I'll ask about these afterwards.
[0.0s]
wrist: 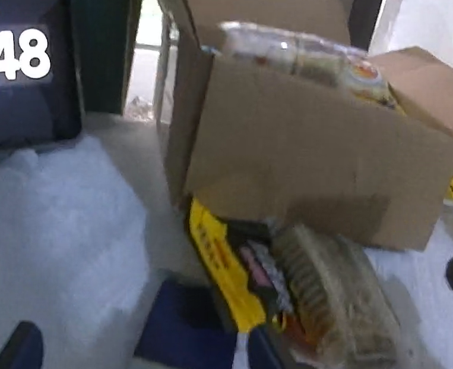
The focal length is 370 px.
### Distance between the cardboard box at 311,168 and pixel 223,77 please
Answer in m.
0.090

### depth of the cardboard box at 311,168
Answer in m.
0.257

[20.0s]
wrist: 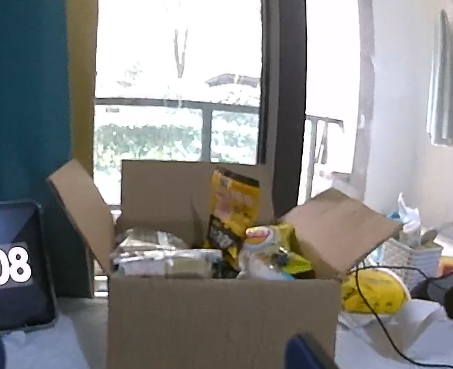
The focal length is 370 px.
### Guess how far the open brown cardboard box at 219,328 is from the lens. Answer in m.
0.358

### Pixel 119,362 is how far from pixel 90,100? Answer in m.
0.349

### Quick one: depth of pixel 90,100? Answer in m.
0.480

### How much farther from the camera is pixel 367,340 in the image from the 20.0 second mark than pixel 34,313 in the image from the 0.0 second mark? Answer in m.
0.326

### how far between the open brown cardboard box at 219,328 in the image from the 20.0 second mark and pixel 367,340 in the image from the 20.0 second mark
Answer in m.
0.279

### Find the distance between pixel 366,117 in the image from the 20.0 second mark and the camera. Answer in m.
2.325

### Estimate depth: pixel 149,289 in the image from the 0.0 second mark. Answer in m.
0.213

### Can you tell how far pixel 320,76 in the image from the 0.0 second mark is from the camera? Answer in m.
0.240

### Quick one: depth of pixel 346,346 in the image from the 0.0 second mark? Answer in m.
0.173

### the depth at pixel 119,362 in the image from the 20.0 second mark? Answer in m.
0.329

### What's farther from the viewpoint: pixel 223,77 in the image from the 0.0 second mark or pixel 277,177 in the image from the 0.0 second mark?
pixel 277,177 in the image from the 0.0 second mark

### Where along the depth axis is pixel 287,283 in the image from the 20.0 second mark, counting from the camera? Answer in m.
0.380

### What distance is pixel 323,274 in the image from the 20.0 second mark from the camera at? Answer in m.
0.453

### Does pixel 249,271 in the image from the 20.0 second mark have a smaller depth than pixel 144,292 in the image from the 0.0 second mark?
No.

